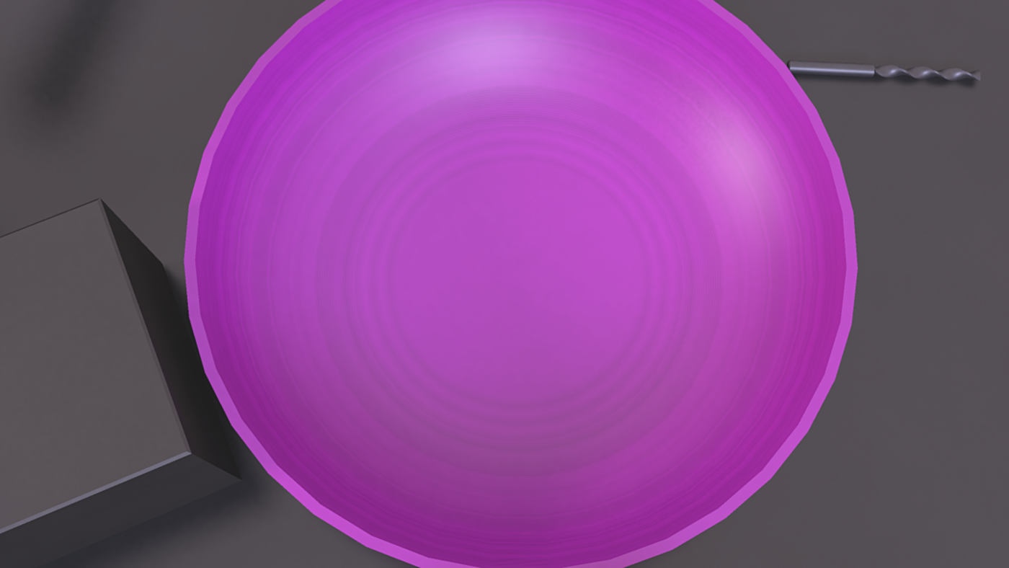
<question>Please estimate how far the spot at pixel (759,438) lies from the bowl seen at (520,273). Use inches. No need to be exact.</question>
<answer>Roughly 4 inches.</answer>
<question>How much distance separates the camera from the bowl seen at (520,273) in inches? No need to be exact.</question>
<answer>Roughly 14 inches.</answer>
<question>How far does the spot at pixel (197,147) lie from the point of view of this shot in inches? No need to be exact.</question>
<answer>Roughly 15 inches.</answer>
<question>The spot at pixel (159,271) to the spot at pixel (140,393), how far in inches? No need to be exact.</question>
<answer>Roughly 3 inches.</answer>
